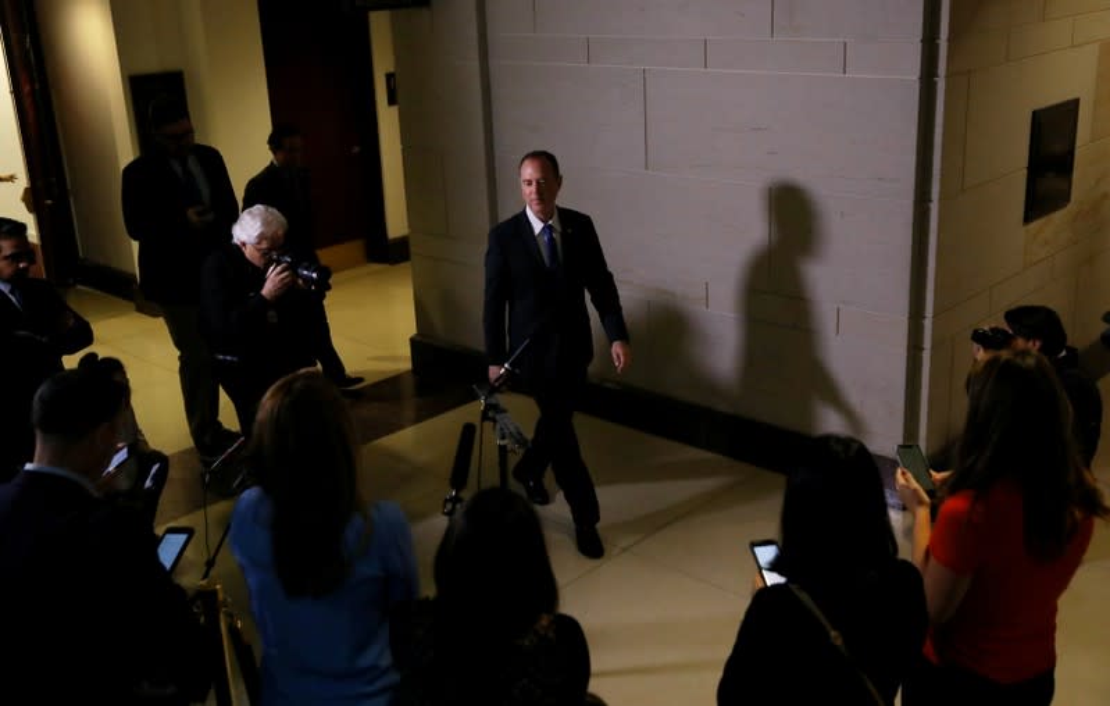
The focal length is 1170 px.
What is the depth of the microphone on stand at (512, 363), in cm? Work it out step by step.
Edges: (531, 335), (491, 391)
True span ≈ 26.5 cm
Apparent span = √((531 − 491)² + (391 − 335)²) = 69 px
Depth = focal length × true span ÷ apparent span = 1170 × 26.5 ÷ 69 = 449.3 cm
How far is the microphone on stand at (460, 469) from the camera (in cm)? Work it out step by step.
Edges: (470, 422), (450, 516)
True span ≈ 29.7 cm
Apparent span = √((470 − 450)² + (516 − 422)²) = 96 px
Depth = focal length × true span ÷ apparent span = 1170 × 29.7 ÷ 96 = 362.0 cm
